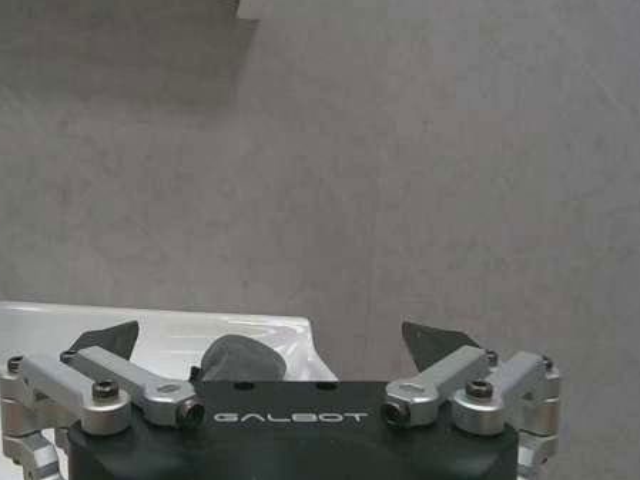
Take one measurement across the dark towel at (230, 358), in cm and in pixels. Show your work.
True span ≈ 8.3 cm
Edge pixels: (201, 359), (282, 357)
Span in the image = √((282 - 201)² + (359 - 357)²) = 81 px
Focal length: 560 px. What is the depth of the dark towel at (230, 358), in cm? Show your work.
Depth = focal length · true span / span in the image = 560 · 8.3 / 81 = 57.4 cm
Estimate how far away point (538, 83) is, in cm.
72.8
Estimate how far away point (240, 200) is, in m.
0.685
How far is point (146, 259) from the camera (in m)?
0.671
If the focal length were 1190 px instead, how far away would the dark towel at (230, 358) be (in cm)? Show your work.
Depth = focal length · true span / span in the image = 1190 · 8.3 / 81 = 121.9 cm
